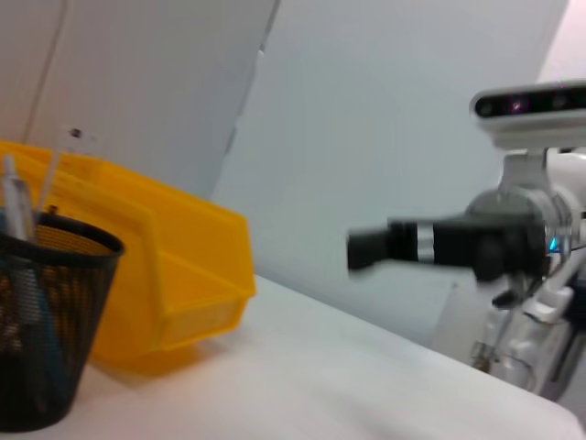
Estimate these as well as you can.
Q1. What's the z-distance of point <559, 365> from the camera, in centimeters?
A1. 183.1cm

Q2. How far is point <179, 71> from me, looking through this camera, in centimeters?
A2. 70.8cm

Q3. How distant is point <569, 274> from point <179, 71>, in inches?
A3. 58.1in

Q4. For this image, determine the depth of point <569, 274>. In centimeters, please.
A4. 173.1cm

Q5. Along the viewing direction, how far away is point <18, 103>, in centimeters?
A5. 50.4cm

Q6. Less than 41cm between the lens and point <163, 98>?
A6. no

